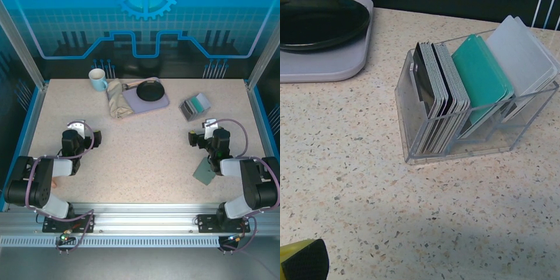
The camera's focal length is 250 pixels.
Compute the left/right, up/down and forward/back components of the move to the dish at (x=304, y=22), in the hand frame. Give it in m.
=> 0.197 meters to the left, 0.087 meters up and 0.319 meters forward.
